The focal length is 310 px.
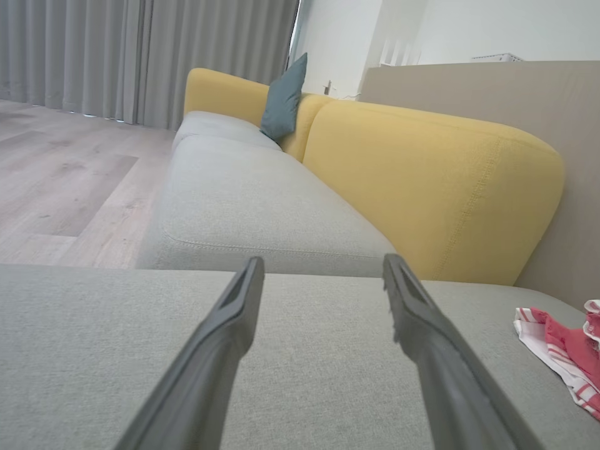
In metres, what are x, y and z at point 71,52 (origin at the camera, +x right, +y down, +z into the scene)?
(-2.111, -1.595, 2.934)

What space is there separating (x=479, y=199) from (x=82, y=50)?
3.696 m

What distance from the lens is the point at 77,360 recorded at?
239 mm

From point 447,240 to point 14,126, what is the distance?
9.273ft

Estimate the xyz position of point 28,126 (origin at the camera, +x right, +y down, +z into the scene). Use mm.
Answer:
(-1941, -705, 2264)

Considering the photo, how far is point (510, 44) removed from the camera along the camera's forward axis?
118.8 centimetres

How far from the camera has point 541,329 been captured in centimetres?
38.2

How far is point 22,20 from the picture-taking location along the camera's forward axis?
9.093 feet

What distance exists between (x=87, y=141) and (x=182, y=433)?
2714 millimetres

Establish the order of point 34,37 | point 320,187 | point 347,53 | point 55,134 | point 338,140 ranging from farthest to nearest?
1. point 34,37
2. point 55,134
3. point 347,53
4. point 338,140
5. point 320,187

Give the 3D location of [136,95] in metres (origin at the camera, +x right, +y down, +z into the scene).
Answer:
(-1.636, -1.297, 3.198)

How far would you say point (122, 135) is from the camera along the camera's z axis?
104.71 inches

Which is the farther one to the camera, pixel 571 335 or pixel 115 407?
pixel 571 335

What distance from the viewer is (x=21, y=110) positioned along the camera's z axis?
2.661 metres

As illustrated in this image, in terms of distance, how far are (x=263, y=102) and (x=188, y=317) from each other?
2.599 metres

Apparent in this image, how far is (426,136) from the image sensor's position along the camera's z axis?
78.2 centimetres

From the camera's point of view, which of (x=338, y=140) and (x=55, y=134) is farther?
(x=55, y=134)

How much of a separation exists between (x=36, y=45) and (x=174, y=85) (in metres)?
1.192

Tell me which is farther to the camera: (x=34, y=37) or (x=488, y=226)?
(x=34, y=37)

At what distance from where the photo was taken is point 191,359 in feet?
0.218

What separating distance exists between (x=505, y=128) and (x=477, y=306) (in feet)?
1.478

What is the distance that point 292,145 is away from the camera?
1.783 meters

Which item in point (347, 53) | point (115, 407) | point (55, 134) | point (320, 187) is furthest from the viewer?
point (55, 134)
